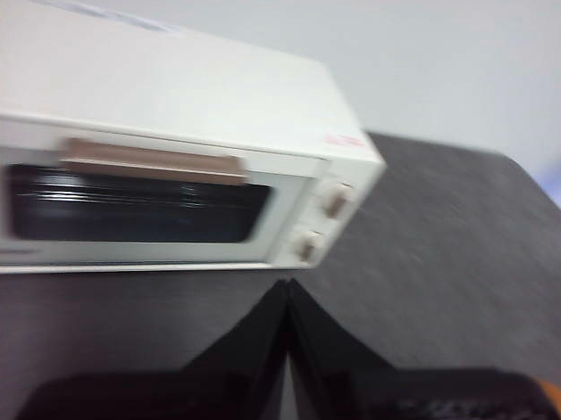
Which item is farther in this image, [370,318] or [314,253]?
[370,318]

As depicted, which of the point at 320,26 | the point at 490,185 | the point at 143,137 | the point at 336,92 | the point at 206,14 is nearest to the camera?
the point at 143,137

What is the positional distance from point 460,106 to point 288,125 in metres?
0.694

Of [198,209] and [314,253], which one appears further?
[314,253]

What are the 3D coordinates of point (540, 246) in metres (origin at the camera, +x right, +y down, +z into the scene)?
(0.517, 0.073, 0.802)

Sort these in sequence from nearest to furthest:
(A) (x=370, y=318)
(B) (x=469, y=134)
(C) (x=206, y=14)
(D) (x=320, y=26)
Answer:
1. (A) (x=370, y=318)
2. (C) (x=206, y=14)
3. (D) (x=320, y=26)
4. (B) (x=469, y=134)

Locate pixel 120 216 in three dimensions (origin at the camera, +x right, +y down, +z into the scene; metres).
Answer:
(-0.147, 0.006, 0.376)

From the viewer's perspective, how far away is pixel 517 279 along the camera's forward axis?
698mm

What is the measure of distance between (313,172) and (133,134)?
0.161 metres

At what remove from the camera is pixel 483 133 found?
3.314ft

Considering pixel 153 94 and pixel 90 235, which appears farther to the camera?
pixel 90 235

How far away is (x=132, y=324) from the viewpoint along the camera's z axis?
418mm

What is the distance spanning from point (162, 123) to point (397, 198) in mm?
539

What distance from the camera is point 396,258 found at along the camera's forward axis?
0.632 metres

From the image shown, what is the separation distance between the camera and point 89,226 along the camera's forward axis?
377 millimetres

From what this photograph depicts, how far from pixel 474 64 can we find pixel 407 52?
16.7 centimetres

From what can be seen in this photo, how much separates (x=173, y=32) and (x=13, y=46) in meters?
0.167

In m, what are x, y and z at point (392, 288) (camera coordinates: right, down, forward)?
(0.161, 0.113, 0.580)

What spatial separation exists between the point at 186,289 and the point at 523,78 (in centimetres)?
87.4

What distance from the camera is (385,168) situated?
82.7 centimetres

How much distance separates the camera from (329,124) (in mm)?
412

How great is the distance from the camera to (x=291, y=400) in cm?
41.3

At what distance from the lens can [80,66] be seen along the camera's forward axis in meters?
0.347
